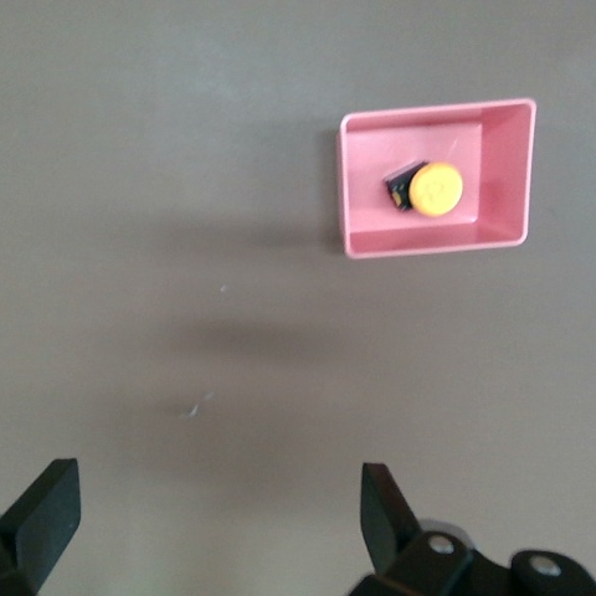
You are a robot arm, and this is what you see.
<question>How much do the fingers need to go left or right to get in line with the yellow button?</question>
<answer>Taken left-right from the claw, the yellow button is located 5.8 inches to the right.</answer>
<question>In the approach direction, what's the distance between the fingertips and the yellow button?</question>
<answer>Along the tool axis, the yellow button sits beyond the tool tip by 8.1 inches.</answer>
